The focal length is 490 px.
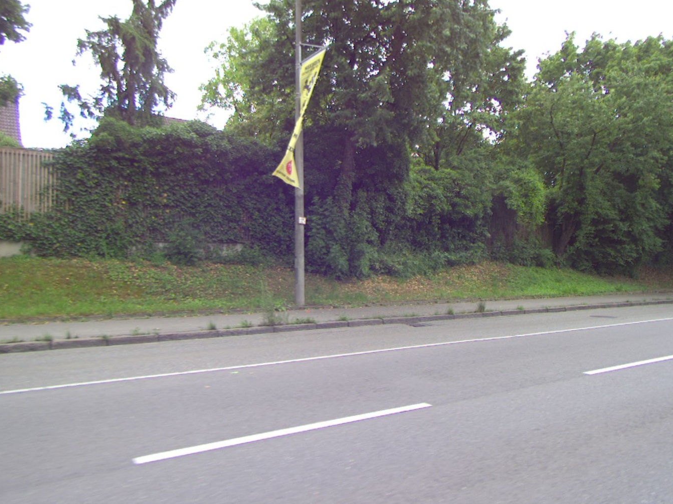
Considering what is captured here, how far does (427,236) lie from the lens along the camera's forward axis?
21.8 meters

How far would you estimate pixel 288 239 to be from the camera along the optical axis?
17.6 metres

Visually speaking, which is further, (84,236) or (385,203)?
(385,203)

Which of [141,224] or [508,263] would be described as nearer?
[141,224]

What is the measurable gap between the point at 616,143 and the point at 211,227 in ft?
73.4

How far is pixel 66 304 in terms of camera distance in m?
11.0

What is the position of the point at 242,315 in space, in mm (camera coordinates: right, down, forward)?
(-2277, 1472, 11767)

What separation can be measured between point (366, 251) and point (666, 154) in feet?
59.5

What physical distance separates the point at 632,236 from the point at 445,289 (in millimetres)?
14796

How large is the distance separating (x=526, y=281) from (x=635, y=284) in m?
7.47

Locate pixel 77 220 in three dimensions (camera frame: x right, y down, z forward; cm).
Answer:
(-752, -87, 1375)

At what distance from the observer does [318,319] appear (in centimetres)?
1163

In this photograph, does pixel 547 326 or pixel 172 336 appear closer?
pixel 172 336

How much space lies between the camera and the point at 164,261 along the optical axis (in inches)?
581

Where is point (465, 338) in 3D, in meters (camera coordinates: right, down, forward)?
(2.44, 1.59, 9.73)

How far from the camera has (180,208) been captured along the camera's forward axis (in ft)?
51.5

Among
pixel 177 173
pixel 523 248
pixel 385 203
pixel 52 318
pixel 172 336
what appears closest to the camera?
pixel 172 336

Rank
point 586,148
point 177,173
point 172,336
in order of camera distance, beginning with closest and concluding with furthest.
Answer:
point 172,336 < point 177,173 < point 586,148

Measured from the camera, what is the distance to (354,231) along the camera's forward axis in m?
17.6

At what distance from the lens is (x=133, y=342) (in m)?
8.82

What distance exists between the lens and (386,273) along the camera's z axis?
18.9 m

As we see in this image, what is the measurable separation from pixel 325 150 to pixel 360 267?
4089 millimetres

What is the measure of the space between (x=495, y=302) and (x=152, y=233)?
11.4m
